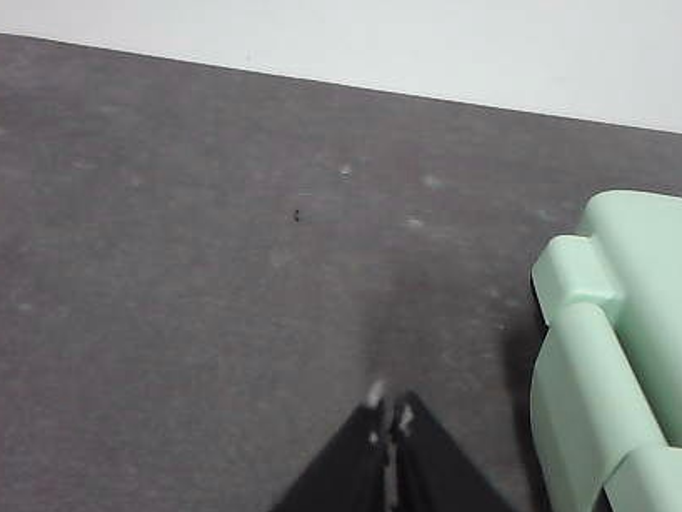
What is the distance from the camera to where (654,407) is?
242 millimetres

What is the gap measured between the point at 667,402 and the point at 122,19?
1.921 feet

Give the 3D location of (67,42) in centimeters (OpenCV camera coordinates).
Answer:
(-24.2, -19.0, 68.8)

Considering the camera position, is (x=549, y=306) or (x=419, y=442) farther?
(x=549, y=306)

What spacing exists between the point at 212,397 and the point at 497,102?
482 mm

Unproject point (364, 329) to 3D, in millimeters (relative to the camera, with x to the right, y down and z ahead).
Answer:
(12, 36, 377)

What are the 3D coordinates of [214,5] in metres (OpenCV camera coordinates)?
(-0.110, -0.219, 0.666)

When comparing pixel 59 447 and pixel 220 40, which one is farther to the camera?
pixel 220 40

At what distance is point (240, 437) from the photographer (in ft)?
0.996

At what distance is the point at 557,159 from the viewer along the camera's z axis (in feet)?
2.016

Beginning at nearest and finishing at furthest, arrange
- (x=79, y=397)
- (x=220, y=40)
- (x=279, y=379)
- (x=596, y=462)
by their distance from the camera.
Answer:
(x=596, y=462) → (x=79, y=397) → (x=279, y=379) → (x=220, y=40)

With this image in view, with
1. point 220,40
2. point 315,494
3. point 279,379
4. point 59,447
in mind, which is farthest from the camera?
point 220,40

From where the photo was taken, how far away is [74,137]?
52.3cm

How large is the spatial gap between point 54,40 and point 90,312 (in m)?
0.419

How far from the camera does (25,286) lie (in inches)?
14.67

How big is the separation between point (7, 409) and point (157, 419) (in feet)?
0.183

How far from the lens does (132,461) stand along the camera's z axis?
288 millimetres

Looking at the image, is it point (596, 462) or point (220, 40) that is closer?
point (596, 462)

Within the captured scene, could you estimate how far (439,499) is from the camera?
86 millimetres

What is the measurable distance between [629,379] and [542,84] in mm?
503

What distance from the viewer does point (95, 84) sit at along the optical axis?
616mm

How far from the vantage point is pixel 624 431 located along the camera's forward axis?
0.740 ft

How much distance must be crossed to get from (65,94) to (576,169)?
0.402 m
